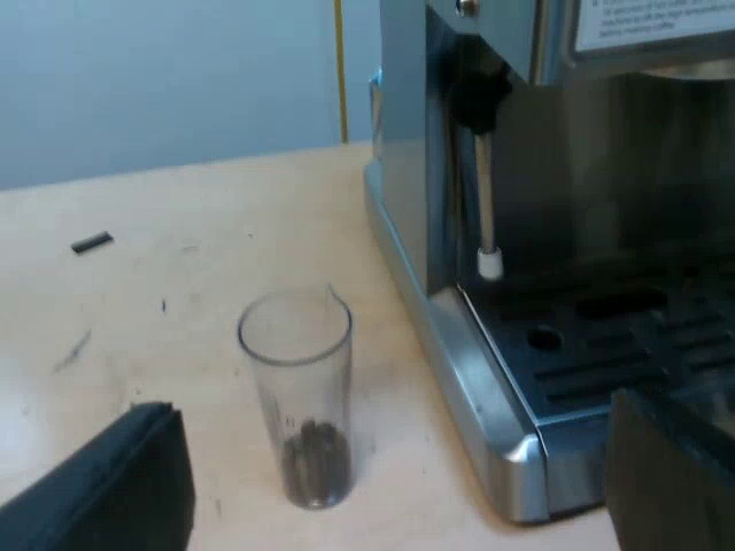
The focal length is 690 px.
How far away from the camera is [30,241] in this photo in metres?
0.573

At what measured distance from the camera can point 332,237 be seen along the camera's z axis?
0.562m

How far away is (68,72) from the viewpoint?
1005mm

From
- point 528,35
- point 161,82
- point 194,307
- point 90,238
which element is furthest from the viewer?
point 161,82

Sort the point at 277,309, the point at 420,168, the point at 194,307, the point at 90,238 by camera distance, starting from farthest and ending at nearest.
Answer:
the point at 90,238, the point at 194,307, the point at 420,168, the point at 277,309

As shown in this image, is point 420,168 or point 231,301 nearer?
point 420,168

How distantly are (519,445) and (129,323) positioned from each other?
11.58 inches

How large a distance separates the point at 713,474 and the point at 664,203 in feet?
1.206

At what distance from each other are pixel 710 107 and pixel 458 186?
14.8cm

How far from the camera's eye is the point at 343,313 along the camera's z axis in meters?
0.333

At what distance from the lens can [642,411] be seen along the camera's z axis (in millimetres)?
104

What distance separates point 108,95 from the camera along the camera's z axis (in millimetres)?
1037

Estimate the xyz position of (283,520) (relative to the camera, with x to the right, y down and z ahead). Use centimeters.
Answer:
(-4.9, 11.9, 36.4)

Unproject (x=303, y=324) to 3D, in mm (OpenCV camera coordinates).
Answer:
(-36, 15, 339)

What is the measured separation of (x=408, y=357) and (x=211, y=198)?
0.264 m

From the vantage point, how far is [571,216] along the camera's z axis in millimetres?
408

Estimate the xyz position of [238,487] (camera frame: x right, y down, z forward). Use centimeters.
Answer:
(-7.5, 10.6, 38.1)

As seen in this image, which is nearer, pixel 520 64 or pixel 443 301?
pixel 520 64

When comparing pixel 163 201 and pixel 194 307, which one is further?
pixel 163 201

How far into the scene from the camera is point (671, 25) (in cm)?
23.0

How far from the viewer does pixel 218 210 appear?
0.598m

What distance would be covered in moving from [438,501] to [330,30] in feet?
2.848

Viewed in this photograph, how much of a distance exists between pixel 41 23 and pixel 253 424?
0.805 meters
